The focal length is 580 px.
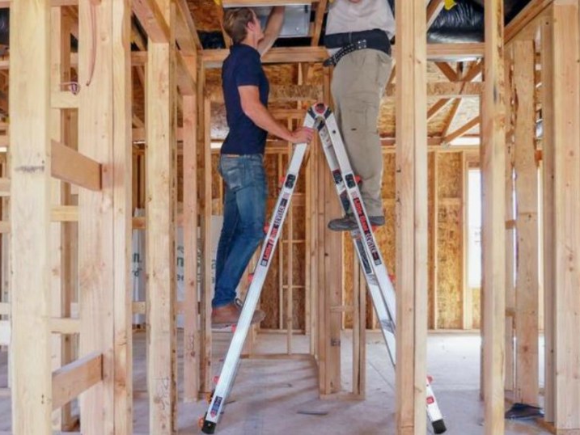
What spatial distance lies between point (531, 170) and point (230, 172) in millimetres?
1974

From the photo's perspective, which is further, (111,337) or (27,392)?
(111,337)

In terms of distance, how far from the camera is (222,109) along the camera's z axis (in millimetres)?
6603

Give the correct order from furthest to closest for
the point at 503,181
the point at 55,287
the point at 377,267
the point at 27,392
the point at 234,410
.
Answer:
the point at 234,410
the point at 55,287
the point at 377,267
the point at 503,181
the point at 27,392

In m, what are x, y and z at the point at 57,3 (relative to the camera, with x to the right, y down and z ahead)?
(-1.20, -1.11, 2.92)

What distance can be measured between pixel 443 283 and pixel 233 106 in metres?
6.03

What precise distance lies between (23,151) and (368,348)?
5.93m

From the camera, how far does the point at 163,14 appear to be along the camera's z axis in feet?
8.67

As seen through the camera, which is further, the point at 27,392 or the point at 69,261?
the point at 69,261

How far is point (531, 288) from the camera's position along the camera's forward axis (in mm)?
3807

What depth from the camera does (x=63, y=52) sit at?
3.18 metres

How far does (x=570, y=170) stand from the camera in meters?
3.38

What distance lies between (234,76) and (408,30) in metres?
1.48

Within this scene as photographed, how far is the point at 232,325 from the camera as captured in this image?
3.13 metres

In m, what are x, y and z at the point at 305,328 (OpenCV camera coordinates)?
(0.21, 1.54, 8.08)

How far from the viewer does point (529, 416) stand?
3.69m

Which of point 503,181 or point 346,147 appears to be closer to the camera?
point 503,181

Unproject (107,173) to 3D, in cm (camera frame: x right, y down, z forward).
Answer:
(-54, -13, 169)

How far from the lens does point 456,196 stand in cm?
845

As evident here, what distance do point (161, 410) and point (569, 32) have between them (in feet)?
9.84

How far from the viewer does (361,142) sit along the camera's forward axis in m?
2.67

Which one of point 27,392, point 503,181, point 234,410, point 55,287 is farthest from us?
point 234,410

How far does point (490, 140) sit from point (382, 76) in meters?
1.21
